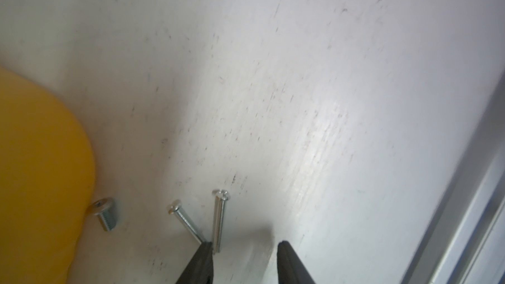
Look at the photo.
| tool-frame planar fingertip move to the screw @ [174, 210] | left: 38 millimeters / up: 14 millimeters |
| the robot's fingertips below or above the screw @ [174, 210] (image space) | below |
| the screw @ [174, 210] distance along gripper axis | 12 millimeters |
